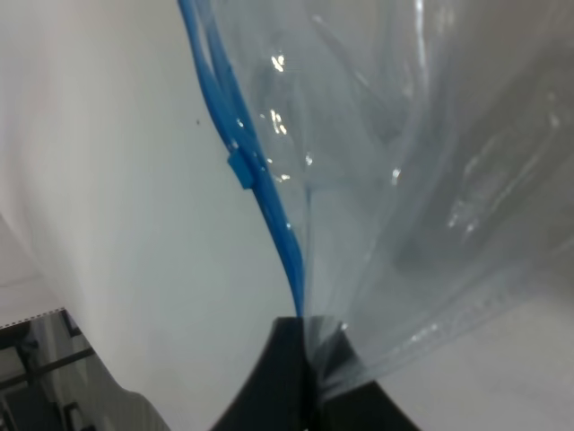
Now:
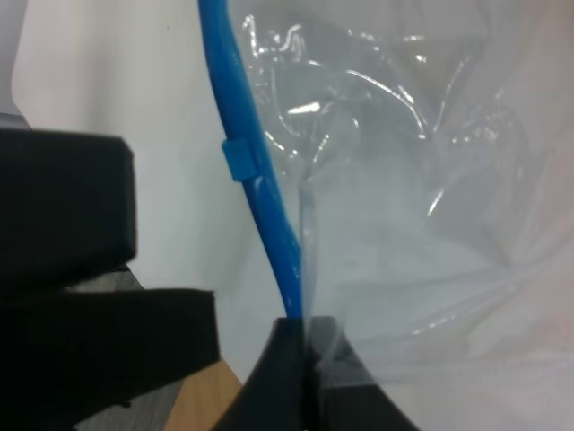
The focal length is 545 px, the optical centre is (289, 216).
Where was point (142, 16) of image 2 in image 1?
[29, 76]
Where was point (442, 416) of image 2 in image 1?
out of view
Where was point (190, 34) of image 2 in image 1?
[64, 80]
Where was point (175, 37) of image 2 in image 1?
[55, 88]
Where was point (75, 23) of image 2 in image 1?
out of view
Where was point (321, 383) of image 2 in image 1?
on the gripper
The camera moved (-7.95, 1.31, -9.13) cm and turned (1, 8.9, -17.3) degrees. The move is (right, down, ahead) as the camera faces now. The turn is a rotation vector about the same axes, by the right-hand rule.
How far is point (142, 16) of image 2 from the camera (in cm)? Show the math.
In image 1: (29, 76)
Lens distortion: small
With the camera's turn undone = (29, 76) rotated by (-1, -8.9, 17.3) degrees = (-22, -15)
Disparity in x = -22 - 142 = -164 px
Pixels from centre = -22 - 289 = -311 px
Depth = (focal length * move right - pixels from centre * move ahead) / disparity = (545 * (-7.95) - (-311) * (-9.13)) / (-164) = (-4332.75 - 2839.43) / (-164) = -7172.18 / (-164) = 43.7 cm
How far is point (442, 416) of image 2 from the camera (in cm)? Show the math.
In image 1: out of view, so can't triangulate
Estimated depth: about 24.6 cm
